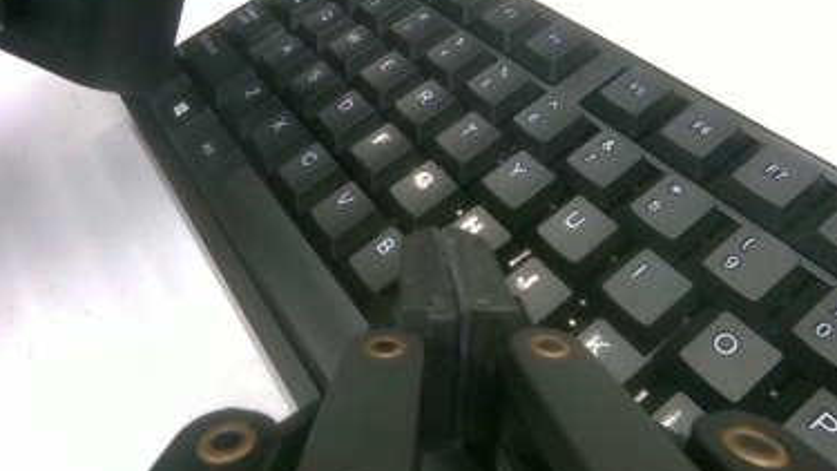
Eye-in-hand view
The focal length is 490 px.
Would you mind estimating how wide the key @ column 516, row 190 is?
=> 1.7cm or so.
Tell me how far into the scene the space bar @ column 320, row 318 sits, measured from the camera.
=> I'd estimate 11.3cm.
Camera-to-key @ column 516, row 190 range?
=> Somewhere near 11.8cm.
